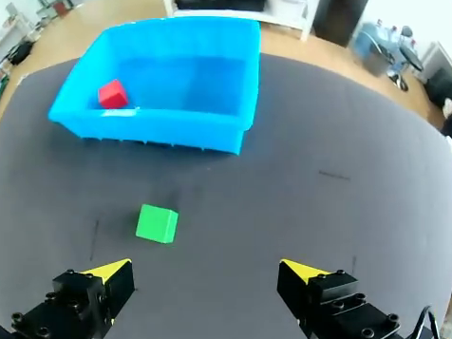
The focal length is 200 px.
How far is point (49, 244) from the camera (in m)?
0.203
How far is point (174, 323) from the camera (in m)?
0.179
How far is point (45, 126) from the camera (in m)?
0.244
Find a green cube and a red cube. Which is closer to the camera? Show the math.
Green cube: at (158, 223), depth ≈ 17.5 cm
Red cube: at (111, 92), depth ≈ 20.8 cm
Compare the depths: 17.5 < 20.8
Answer: green cube
